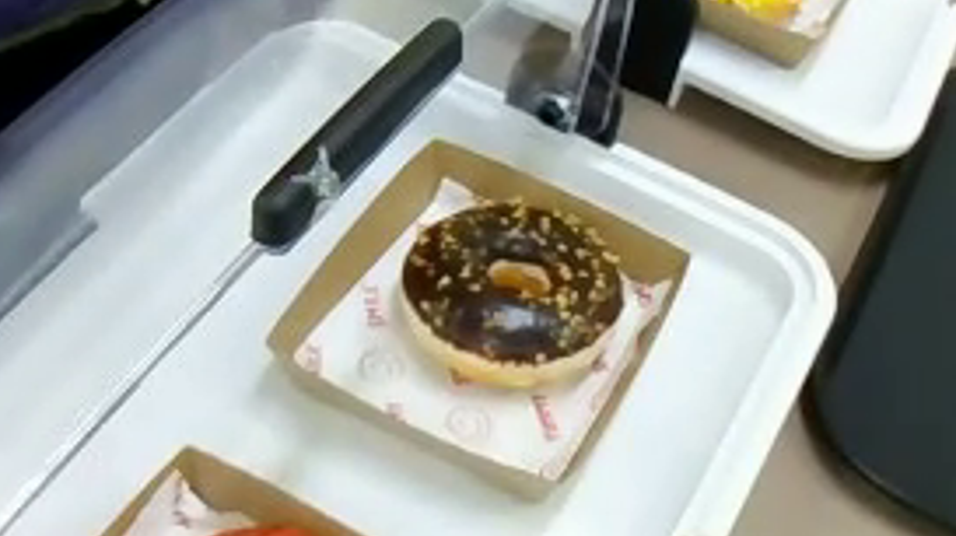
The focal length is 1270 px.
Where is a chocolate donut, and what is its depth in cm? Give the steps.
Position in the image: (513, 289)
Opposite edges: (404, 296), (621, 296)
Apparent span = 621 − 404 = 217 px
Real span ≈ 9.0 cm
Distance from the camera = focal length × real span / apparent span = 1270 × 9.0 / 217 = 52.7 cm
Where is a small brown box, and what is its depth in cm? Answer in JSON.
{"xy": [215, 481], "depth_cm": 45.7}
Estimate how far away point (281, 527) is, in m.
0.441
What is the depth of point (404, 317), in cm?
53.0
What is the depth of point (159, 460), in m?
0.491
